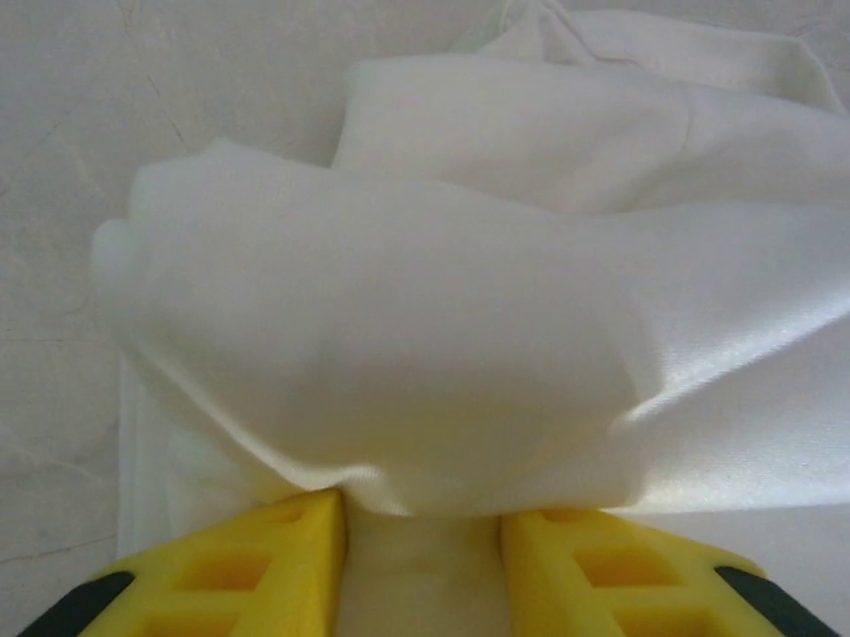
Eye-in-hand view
The white cloth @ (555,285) lies roughly 5 cm from the fingertips.
